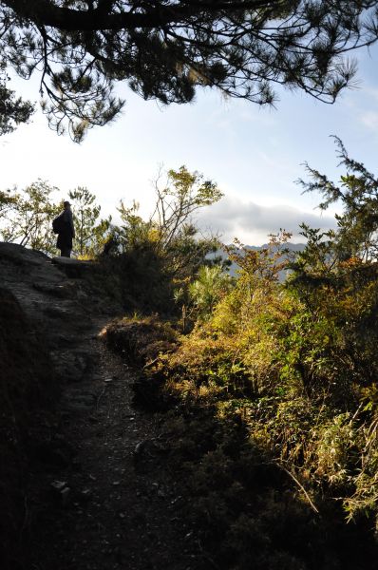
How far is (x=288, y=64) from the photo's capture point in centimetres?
584

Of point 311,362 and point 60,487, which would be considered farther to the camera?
point 311,362

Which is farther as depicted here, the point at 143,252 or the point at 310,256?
the point at 143,252

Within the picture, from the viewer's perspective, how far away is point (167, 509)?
11.8 feet

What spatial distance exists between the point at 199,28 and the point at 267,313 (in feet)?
13.1

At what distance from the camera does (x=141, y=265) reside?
13195 millimetres

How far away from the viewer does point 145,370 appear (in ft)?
19.0

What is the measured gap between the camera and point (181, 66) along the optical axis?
6578mm

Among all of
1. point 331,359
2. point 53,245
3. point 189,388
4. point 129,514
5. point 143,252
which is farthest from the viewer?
point 53,245

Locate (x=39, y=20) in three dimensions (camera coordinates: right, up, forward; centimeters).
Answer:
(-173, 305, 484)

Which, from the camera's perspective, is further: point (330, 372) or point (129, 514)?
point (330, 372)

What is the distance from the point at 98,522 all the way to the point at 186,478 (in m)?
0.85

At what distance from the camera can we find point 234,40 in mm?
5902

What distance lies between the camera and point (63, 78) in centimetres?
723

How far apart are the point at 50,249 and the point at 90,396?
17913 mm

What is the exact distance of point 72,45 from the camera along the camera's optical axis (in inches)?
268

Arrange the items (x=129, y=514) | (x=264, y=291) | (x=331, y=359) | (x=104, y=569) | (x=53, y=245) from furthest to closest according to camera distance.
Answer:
(x=53, y=245)
(x=264, y=291)
(x=331, y=359)
(x=129, y=514)
(x=104, y=569)

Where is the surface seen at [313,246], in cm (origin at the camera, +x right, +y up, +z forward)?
(128, 40, 431)

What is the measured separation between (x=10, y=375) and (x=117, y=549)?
190 cm

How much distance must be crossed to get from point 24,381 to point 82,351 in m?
2.43

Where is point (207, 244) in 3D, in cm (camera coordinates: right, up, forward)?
(73, 159, 1648)

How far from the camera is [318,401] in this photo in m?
4.28

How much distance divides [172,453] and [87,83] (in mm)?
6292
